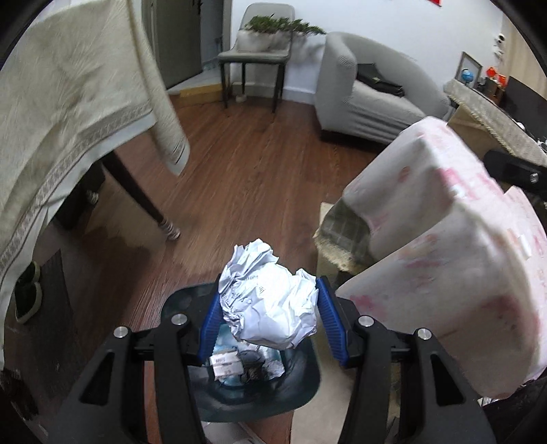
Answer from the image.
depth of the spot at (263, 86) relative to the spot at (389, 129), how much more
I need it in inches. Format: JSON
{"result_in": 19.2}
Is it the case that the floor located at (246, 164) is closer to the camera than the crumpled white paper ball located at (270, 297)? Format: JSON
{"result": false}
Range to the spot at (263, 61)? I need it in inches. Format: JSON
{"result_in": 34.7}
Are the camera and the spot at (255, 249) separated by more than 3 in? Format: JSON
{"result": true}
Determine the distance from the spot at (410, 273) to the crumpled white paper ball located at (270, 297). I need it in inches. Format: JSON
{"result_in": 6.4}
